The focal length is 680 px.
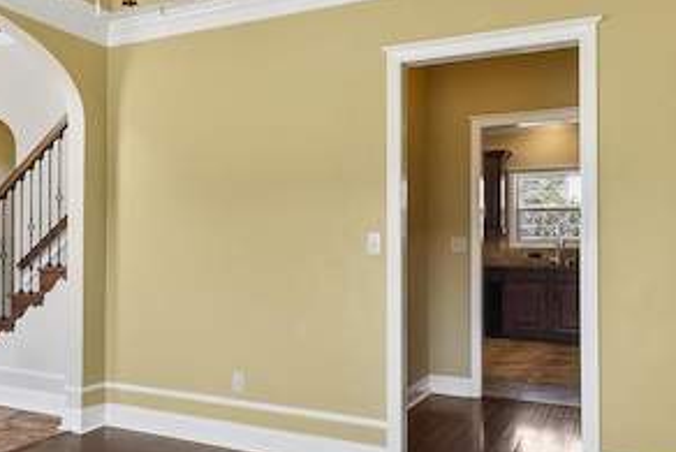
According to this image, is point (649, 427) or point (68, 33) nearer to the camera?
point (649, 427)

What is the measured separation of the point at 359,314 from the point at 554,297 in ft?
18.5

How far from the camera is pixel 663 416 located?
11.9ft

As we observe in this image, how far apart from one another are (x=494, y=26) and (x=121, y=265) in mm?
2872

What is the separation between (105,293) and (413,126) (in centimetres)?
304

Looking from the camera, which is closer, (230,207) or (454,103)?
(230,207)

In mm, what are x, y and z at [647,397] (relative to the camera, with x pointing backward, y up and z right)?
(-3641, -825, 1427)

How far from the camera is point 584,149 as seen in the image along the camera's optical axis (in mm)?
3766

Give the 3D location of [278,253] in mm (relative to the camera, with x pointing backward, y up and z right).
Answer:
(-4358, -179, -403)

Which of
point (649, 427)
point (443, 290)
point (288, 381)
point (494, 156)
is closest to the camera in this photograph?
point (649, 427)

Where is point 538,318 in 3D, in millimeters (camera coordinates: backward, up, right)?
(-9296, -1175, 2410)

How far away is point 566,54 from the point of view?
20.1 feet

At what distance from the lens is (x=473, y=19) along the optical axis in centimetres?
399

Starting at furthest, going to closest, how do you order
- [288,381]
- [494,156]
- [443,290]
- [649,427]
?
[494,156] > [443,290] > [288,381] > [649,427]

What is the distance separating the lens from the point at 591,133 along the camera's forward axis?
3765 millimetres

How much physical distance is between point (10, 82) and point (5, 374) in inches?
127

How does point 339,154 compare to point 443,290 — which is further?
point 443,290

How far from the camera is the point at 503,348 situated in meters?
8.84

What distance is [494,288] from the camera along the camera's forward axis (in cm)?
960

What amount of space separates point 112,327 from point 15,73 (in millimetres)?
3478

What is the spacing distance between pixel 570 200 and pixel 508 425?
5.21 m

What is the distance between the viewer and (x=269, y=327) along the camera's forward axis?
4361 millimetres

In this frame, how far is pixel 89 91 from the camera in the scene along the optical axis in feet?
15.1
